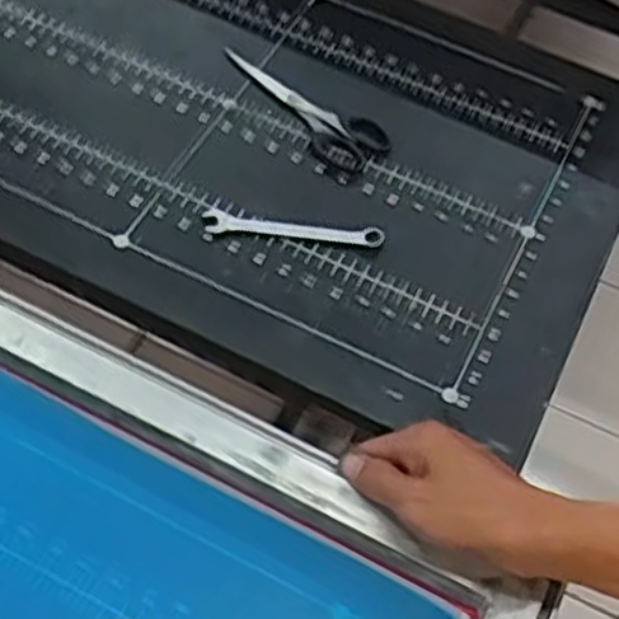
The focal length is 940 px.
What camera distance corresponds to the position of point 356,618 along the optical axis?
0.520m

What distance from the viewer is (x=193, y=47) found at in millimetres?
789

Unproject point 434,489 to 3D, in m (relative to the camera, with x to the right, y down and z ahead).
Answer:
(0.065, 0.095, 0.493)

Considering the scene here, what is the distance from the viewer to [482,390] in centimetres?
62.4

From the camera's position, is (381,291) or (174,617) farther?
(381,291)

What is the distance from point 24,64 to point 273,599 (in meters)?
0.489

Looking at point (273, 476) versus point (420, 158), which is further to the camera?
point (420, 158)

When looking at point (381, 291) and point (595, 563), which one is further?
point (381, 291)

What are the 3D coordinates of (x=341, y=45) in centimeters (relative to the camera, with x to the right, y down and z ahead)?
(2.6, -22.2, 81.0)

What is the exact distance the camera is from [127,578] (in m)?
0.519

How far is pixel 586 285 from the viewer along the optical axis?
70.3cm

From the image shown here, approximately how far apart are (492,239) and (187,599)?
0.351m

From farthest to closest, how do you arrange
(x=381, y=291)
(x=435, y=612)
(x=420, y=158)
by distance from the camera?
(x=420, y=158), (x=381, y=291), (x=435, y=612)

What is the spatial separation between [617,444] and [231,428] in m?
1.296

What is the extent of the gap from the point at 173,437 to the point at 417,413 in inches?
6.31

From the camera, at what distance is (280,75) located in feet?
2.572

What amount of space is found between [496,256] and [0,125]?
386mm

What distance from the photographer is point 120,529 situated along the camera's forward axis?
1.753ft

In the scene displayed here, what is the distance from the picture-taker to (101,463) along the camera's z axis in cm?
55.5

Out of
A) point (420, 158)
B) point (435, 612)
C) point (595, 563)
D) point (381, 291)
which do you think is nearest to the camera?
point (595, 563)

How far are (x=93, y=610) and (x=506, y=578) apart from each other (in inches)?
9.01

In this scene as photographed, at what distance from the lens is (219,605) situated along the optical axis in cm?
51.6

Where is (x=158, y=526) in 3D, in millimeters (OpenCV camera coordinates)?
(-88, 126, 539)
